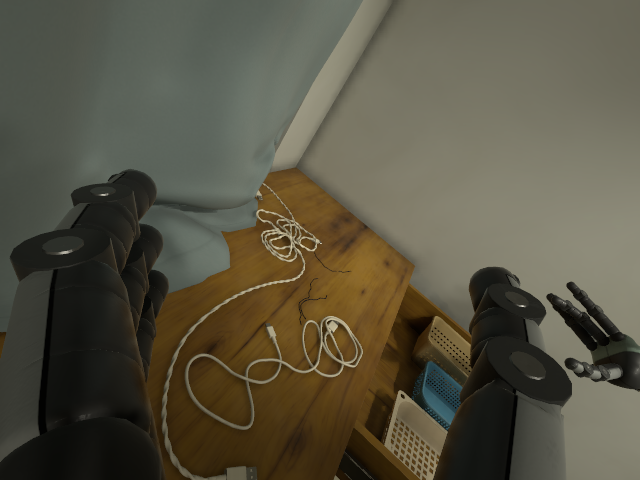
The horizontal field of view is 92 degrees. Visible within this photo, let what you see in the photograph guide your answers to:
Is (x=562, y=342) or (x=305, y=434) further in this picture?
(x=562, y=342)

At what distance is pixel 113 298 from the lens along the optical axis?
0.06 metres

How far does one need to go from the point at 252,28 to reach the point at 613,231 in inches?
35.50

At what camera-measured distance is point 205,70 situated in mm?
393

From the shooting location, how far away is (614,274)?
2.539ft

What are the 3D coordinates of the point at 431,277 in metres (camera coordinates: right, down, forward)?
(0.345, 0.116, 0.965)

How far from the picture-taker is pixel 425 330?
3.006 feet

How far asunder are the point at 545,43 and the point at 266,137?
26.39 inches

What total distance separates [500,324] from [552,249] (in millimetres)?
898

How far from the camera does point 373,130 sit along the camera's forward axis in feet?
2.97

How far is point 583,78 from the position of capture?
27.22 inches

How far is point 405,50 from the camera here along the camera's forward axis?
814 mm

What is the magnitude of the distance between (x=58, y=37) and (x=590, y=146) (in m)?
0.96

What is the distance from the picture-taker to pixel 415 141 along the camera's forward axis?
869mm

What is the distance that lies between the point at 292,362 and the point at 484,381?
1.351ft

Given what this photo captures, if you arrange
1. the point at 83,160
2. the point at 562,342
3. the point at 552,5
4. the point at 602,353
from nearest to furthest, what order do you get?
the point at 83,160 < the point at 602,353 < the point at 552,5 < the point at 562,342

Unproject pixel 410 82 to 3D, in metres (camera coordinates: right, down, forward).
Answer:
(0.241, -0.419, 0.831)

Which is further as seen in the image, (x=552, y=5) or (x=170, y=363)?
(x=552, y=5)

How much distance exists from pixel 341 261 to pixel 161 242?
2.074 ft

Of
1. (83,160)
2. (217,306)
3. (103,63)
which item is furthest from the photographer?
(217,306)

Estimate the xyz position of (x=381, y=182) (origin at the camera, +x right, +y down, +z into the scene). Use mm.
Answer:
(185, -173, 941)

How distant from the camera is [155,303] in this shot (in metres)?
0.13

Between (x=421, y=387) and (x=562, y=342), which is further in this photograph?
(x=562, y=342)
